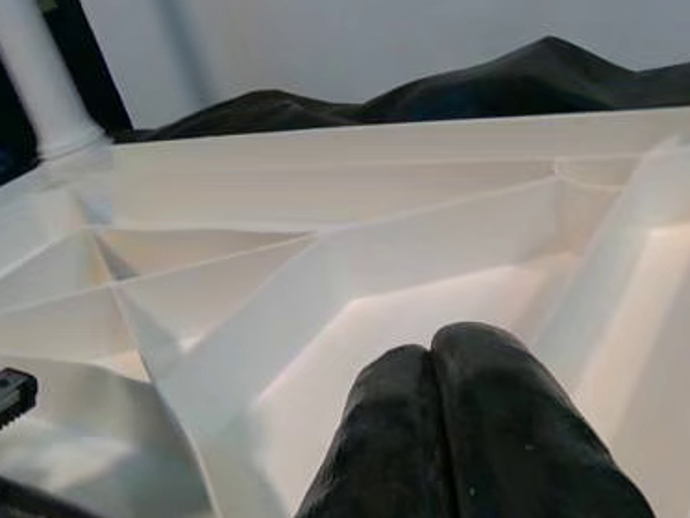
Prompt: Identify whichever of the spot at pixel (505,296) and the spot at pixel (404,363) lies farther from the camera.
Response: spot at pixel (505,296)

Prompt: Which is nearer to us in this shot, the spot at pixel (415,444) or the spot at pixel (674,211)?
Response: spot at pixel (415,444)

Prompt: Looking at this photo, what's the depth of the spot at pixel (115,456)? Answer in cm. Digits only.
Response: 25.7

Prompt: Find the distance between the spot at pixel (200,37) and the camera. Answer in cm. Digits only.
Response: 82.1

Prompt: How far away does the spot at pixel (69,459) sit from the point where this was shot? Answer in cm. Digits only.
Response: 25.7

